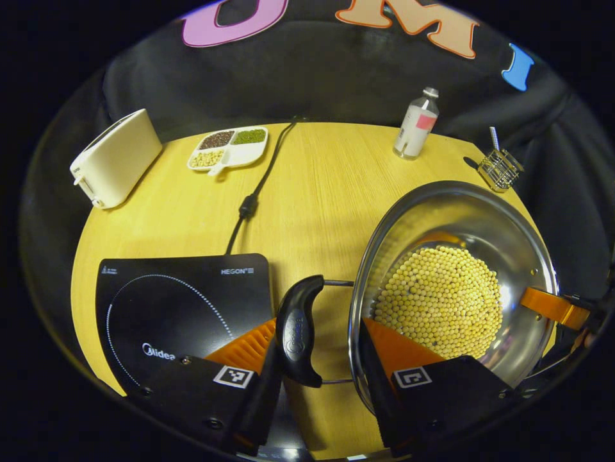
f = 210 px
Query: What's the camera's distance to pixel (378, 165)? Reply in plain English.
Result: In this image, the depth of pixel (378, 165) is roughly 14.6 in.
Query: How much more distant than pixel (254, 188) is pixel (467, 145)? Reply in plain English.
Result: The distance from the camera to pixel (467, 145) minus the distance to pixel (254, 188) comes out to 5.2 in.
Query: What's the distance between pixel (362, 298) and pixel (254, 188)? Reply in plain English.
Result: Taking depth into account, pixel (362, 298) and pixel (254, 188) are 10.9 in apart.
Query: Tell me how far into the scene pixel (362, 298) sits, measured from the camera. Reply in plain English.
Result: Pixel (362, 298) appears at a camera distance of 4.3 in.
